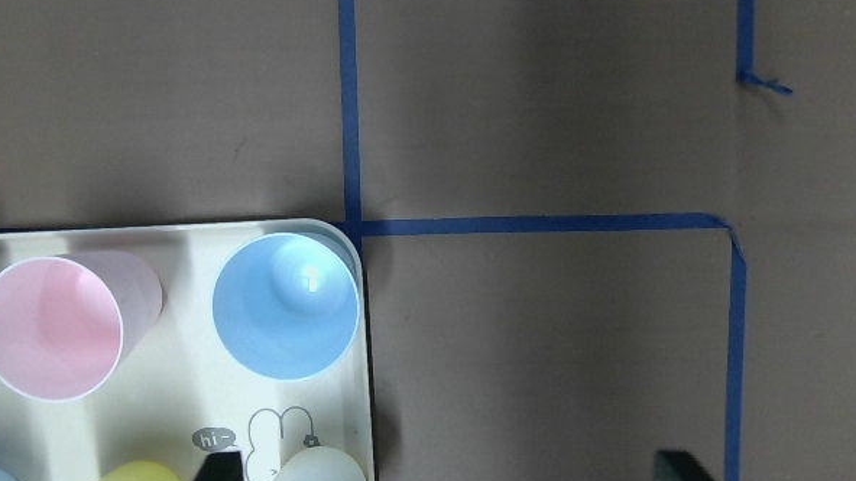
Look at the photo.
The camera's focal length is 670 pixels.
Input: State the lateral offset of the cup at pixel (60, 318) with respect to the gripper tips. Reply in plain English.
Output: Estimate: 8.5 in left.
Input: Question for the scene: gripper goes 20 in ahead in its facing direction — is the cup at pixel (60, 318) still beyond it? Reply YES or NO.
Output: NO.
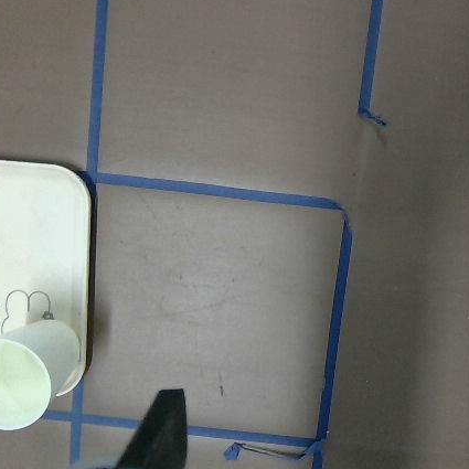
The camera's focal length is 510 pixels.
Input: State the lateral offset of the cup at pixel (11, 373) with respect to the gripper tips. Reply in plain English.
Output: Estimate: 11.3 in left.
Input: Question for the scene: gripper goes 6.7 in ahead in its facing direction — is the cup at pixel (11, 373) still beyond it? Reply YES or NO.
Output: YES.
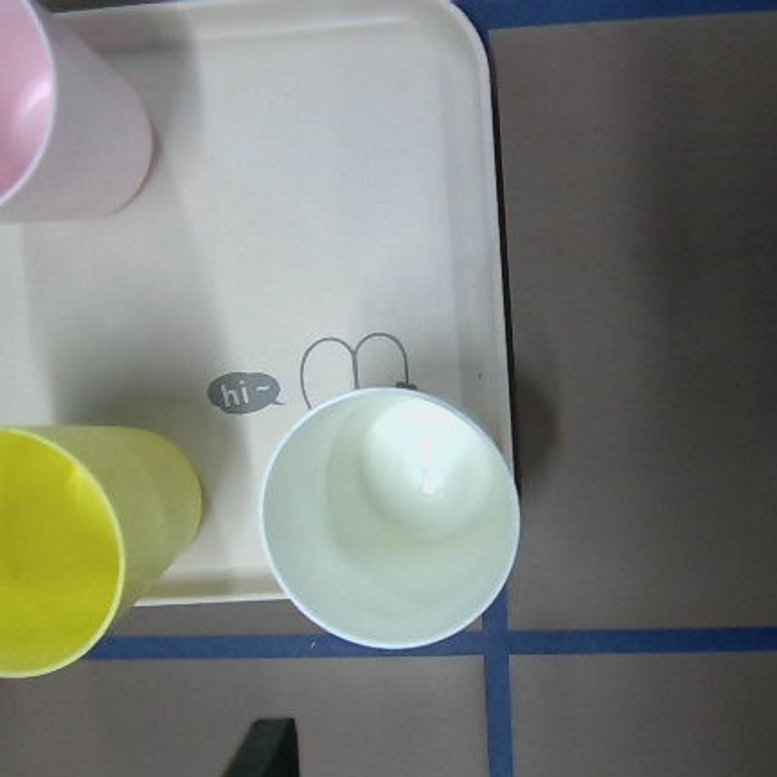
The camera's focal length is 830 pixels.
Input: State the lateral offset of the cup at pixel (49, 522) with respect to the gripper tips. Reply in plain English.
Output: Estimate: 7.1 in left.
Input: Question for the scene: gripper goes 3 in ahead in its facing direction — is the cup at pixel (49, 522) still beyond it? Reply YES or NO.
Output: YES.
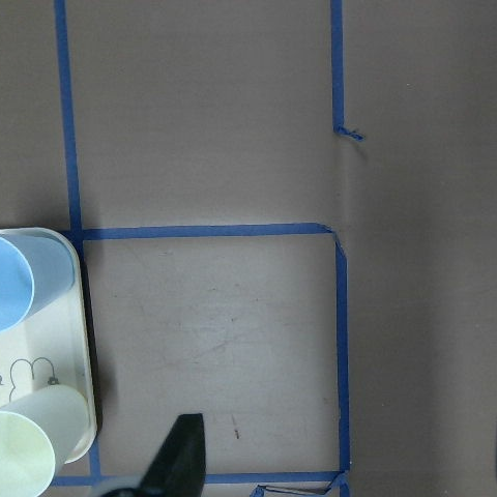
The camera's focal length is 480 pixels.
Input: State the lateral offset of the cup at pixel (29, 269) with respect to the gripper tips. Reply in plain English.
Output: Estimate: 9.1 in left.
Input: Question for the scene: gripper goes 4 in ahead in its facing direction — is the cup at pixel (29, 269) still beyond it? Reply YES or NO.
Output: YES.
